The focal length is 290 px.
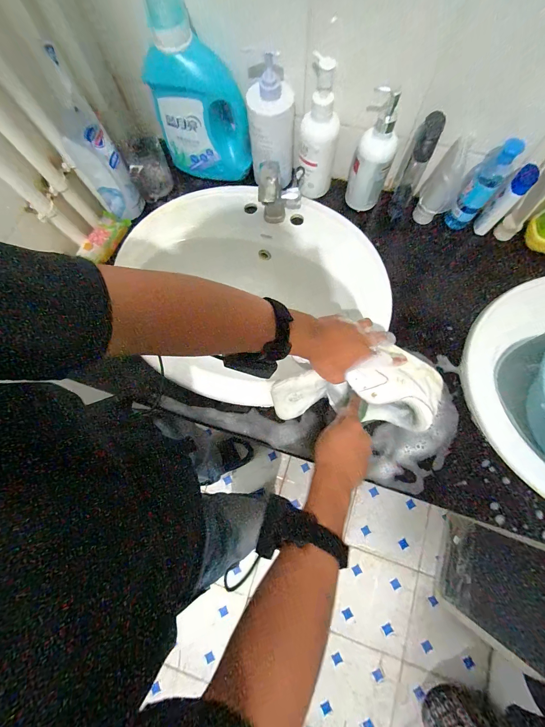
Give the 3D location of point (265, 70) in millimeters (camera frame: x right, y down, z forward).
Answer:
(-12, -463, 461)

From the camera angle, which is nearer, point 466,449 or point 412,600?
point 466,449

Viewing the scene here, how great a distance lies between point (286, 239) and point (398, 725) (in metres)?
1.551

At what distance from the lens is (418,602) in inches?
42.40

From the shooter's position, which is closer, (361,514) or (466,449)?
(466,449)

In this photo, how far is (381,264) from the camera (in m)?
0.575

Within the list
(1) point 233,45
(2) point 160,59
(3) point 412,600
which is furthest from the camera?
(3) point 412,600

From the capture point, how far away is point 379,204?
1.968 feet

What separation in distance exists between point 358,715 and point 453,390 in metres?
1.262

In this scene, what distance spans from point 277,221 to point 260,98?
0.618ft

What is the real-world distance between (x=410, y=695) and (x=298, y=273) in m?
1.430

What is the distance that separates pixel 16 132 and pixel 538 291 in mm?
923

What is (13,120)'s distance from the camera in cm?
45.3

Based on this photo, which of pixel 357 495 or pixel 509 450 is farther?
pixel 357 495

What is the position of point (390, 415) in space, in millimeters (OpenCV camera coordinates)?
(193, 86, 479)

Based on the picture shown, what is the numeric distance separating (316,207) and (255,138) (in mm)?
164

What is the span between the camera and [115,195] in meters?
0.553

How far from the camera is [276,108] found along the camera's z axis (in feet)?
1.572

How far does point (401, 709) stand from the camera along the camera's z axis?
3.225 feet

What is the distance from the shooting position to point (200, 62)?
0.452 meters

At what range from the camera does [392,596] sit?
1.097 metres

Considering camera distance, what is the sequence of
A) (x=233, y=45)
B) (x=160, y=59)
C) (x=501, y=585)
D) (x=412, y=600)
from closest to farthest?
1. (x=160, y=59)
2. (x=233, y=45)
3. (x=501, y=585)
4. (x=412, y=600)

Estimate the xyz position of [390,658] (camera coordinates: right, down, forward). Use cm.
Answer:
(42.1, 105.0, 104.2)
